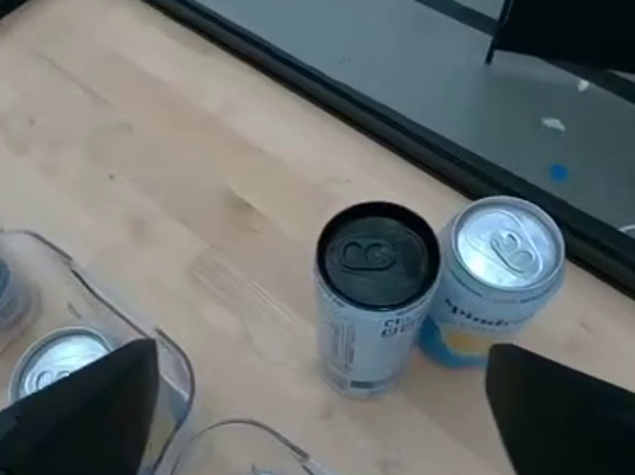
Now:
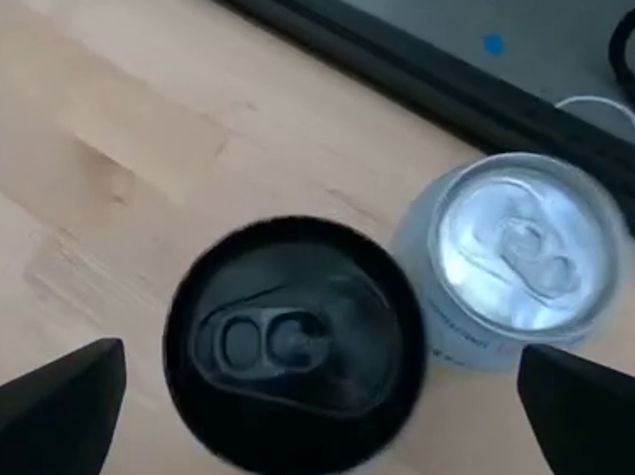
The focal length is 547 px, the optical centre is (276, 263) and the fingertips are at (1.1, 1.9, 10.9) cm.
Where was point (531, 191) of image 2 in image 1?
[514, 217]
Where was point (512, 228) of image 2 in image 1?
[500, 234]
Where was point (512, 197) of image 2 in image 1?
[503, 219]
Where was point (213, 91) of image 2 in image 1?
[323, 170]
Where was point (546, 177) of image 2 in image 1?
[524, 212]
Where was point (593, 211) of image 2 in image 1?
[550, 232]
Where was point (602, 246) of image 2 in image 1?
[553, 250]
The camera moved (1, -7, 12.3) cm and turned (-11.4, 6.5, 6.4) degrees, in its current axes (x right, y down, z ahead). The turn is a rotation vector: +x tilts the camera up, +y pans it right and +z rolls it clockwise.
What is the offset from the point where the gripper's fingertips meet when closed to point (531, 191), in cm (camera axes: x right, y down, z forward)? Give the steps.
Match in image 1: (514, 217)
Lens distortion: small
With the camera's turn undone = (514, 217) rotated by (11.4, -6.5, -6.4) degrees = (439, 85)
Shift in y = 85 − 191 = -106 px
Pixels from centre = 85 − 263 = -178 px
Depth = (focal length × move down − pixels from centre × move ahead) / shift = (547 × (-7) − (-178) × 12.3) / (-106) = (-3829 − (-2189.4)) / (-106) = -1639.6 / (-106) = 15.5 cm
Right of the camera = (x − centre x) × depth / focal length = (531 − 276) × 15.5 / 547 = 7.2 cm
Down from the camera = (y − centre y) × depth / focal length = (191 − 263) × 15.5 / 547 = -2.0 cm
Offset = (right, down, depth) − fingertips = (7.2, -2.0, 15.5) − (1.1, 1.9, 10.9) = (6.1, -3.9, 4.6) cm
Between the fingers? no
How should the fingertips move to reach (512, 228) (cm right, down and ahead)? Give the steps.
Match in image 1: (500, 234)
Lens distortion: small
With the camera's turn undone = (500, 234) rotated by (11.4, -6.5, -6.4) degrees = (426, 104)
Shift in y = 104 − 228 = -124 px
Pixels from centre = 104 − 263 = -159 px
Depth = (focal length × move down − pixels from centre × move ahead) / shift = (547 × (-7) − (-159) × 12.3) / (-124) = (-3829 − (-1955.7)) / (-124) = -1873.3 / (-124) = 15.1 cm
Right of the camera = (x − centre x) × depth / focal length = (512 − 276) × 15.1 / 547 = 6.5 cm
Down from the camera = (y − centre y) × depth / focal length = (228 − 263) × 15.1 / 547 = -1.0 cm
Offset = (right, down, depth) − fingertips = (6.5, -1.0, 15.1) − (1.1, 1.9, 10.9) = (5.4, -2.9, 4.2) cm
Between the fingers? no
